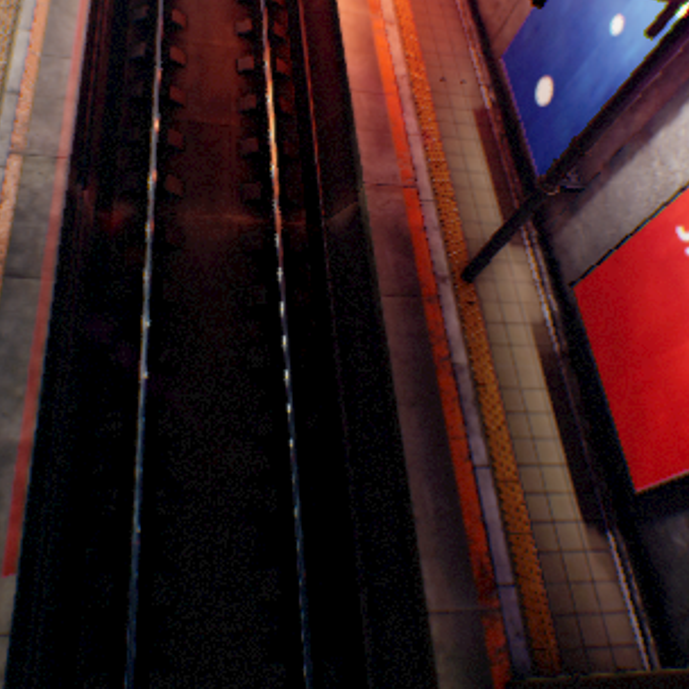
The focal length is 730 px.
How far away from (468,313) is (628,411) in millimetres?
2714

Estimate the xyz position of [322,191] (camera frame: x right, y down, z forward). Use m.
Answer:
(-0.41, -2.69, 12.20)

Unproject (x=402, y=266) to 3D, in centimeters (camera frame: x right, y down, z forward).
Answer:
(82, -124, 1085)

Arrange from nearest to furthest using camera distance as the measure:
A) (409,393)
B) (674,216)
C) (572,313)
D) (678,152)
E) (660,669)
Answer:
(660,669) < (674,216) < (678,152) < (409,393) < (572,313)

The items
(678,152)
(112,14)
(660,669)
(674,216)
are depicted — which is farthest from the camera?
(112,14)

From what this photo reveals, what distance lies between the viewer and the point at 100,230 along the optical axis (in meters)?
11.2

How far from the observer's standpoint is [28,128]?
9.88m

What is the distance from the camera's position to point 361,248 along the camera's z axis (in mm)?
11396

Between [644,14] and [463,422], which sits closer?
[644,14]

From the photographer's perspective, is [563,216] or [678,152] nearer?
[678,152]

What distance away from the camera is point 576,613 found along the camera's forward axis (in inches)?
375

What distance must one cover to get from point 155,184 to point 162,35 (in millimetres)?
3442

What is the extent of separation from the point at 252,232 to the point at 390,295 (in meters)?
2.65

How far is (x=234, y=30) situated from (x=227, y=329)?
6542 mm

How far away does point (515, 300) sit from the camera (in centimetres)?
1119

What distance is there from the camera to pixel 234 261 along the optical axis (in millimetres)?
11443

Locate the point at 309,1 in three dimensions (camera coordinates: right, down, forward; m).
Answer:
(-0.74, -7.16, 14.07)

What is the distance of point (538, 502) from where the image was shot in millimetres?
9961

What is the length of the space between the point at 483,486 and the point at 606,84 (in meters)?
5.29

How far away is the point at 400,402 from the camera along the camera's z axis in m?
9.95

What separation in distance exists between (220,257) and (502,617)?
6.23 meters

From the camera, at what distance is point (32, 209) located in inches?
371
